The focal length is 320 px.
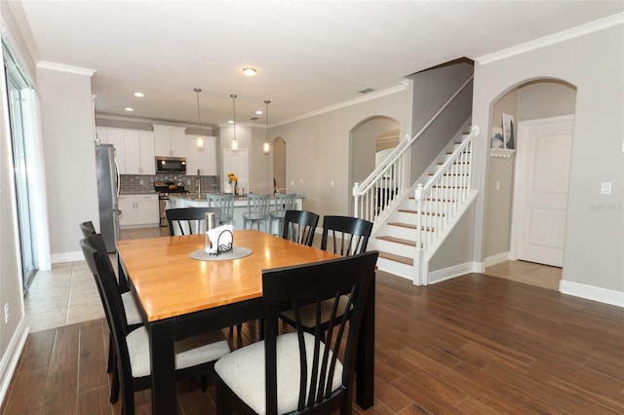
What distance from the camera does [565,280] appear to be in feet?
11.2

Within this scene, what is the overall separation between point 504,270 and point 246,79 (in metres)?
4.55

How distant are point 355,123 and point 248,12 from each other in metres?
3.47

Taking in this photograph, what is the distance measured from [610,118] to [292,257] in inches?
135

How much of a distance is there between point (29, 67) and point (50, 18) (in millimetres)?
1100

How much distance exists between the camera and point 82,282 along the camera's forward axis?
3.66m

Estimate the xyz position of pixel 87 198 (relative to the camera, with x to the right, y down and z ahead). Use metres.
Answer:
(-3.22, -0.13, 4.53)

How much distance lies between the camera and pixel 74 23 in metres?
3.04

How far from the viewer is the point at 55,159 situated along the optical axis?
4324 mm

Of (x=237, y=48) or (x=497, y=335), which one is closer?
(x=497, y=335)

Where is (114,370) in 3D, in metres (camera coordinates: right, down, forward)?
(-1.06, 0.88, 1.70)

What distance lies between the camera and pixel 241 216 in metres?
5.46

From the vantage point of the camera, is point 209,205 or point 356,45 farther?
point 209,205

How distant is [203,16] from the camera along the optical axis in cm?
287

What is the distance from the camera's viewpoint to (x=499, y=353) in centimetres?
225

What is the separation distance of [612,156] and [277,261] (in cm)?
345

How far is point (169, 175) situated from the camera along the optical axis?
8.34 metres

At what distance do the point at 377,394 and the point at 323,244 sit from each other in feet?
3.30

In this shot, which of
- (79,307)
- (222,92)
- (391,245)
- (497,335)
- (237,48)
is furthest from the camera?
(222,92)

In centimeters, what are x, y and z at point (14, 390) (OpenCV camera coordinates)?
(-172, 106, 183)

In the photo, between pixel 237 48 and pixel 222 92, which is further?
pixel 222 92

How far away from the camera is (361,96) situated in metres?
5.74

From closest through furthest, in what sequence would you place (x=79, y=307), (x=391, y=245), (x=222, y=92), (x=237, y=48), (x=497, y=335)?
(x=497, y=335) < (x=79, y=307) < (x=237, y=48) < (x=391, y=245) < (x=222, y=92)
